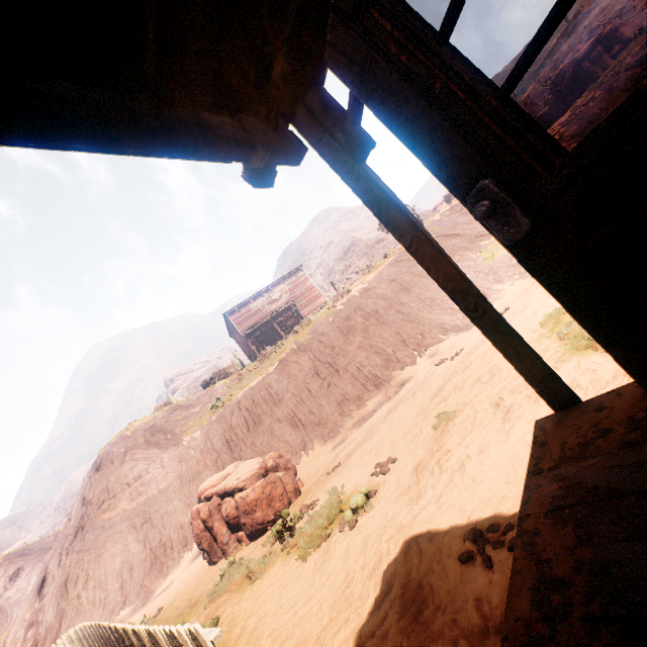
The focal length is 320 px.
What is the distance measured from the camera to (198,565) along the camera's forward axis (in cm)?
1098

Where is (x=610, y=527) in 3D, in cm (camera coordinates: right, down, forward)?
(96, 69, 109)

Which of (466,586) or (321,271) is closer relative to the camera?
(466,586)

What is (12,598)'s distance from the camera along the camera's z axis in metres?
30.3

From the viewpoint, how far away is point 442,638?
2361 millimetres

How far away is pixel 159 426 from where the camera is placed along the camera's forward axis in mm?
20625

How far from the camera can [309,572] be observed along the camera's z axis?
15.7ft

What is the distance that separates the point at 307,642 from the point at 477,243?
19.4 metres

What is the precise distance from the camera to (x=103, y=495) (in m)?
17.3

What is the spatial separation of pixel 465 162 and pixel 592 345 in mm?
4399

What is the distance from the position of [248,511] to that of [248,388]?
913 cm

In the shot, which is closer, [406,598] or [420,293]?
[406,598]

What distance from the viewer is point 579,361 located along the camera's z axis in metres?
4.44

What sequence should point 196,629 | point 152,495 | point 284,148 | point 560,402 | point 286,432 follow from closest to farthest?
point 560,402, point 284,148, point 196,629, point 286,432, point 152,495

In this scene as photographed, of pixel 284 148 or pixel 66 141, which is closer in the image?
pixel 66 141

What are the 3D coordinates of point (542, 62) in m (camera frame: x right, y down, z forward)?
(48.08, -57.41, 71.06)

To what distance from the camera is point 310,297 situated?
36.3 m

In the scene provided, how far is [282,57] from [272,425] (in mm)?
14904

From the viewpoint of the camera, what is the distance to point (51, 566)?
60.5ft

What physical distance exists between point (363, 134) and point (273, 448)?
47.4 feet

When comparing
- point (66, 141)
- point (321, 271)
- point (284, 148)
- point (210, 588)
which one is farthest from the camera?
point (321, 271)

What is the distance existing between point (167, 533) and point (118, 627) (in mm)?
10259

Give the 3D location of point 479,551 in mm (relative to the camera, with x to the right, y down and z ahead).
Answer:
(1340, 1956, 2775)
